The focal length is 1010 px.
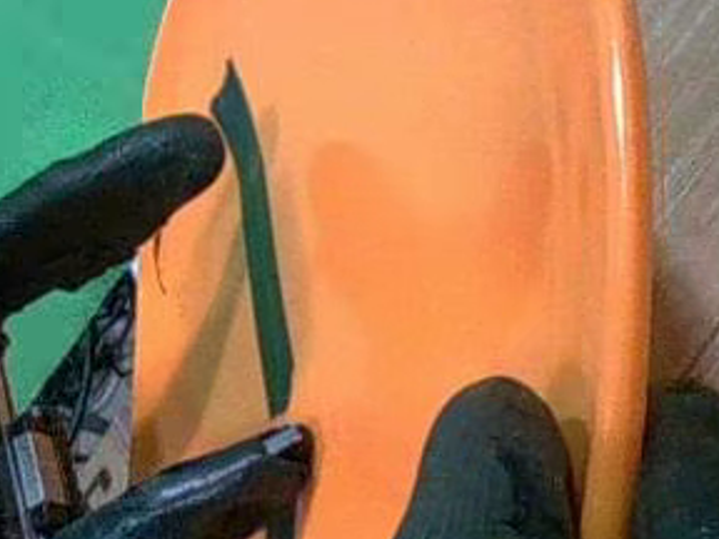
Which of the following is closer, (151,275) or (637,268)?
(637,268)

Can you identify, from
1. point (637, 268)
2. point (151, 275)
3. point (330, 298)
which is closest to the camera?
point (637, 268)

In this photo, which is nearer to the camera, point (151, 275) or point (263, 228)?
point (263, 228)

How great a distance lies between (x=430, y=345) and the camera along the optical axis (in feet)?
0.477

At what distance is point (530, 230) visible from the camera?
124 mm

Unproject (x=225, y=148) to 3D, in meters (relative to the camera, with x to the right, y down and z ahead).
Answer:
(-0.028, -0.025, 0.225)

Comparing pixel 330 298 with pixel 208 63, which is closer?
pixel 330 298

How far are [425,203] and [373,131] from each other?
22 mm

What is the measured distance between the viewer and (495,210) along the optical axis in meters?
0.134

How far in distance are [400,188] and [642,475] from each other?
9.1cm

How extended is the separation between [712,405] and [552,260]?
0.036m

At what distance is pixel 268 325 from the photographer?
0.210 metres

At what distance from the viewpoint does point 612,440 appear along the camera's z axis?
76 millimetres

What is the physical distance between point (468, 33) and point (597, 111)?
0.058 metres

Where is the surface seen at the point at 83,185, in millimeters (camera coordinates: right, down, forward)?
(-57, -17, 223)

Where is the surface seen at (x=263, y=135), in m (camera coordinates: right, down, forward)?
(-0.019, -0.027, 0.212)

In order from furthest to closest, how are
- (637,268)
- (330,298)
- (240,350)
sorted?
1. (240,350)
2. (330,298)
3. (637,268)

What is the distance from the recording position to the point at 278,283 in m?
0.206

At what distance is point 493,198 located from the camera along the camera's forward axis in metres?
0.134

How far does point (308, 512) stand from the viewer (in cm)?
18.5

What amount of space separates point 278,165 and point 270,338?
0.112 ft

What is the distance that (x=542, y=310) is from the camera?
0.378 ft
